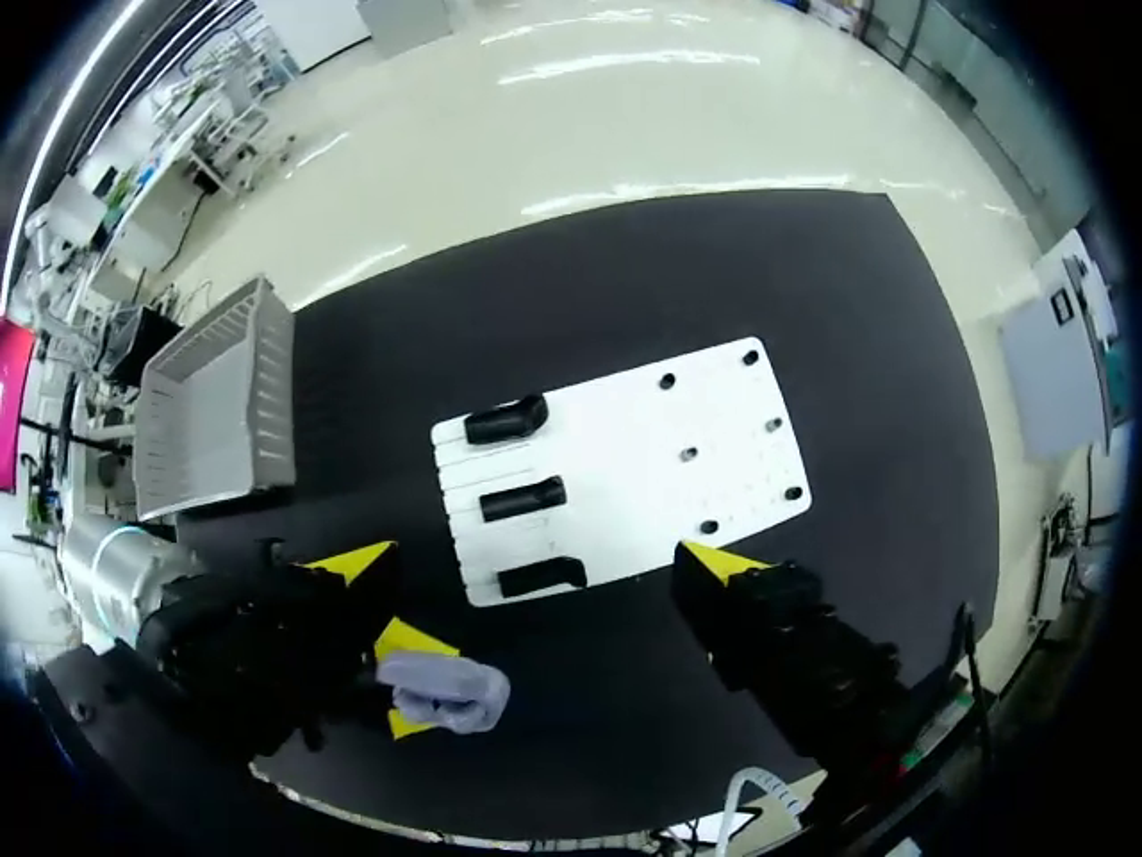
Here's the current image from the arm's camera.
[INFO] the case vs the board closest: the case
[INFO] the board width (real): 159 millimetres
